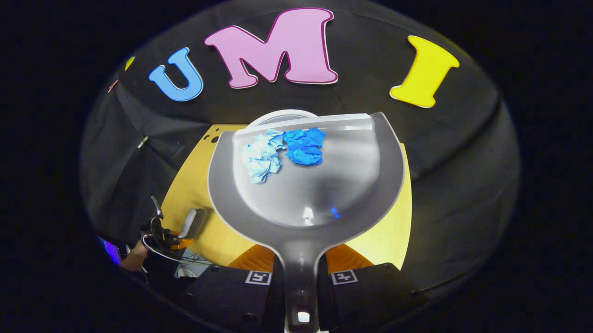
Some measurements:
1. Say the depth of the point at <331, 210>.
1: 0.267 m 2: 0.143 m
2: 0.143 m
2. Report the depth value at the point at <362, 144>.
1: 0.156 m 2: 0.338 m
1: 0.156 m
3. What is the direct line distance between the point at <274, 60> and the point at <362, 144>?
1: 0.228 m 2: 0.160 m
1: 0.228 m
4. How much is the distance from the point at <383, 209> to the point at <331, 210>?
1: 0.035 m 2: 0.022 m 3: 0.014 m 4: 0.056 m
4: 0.056 m
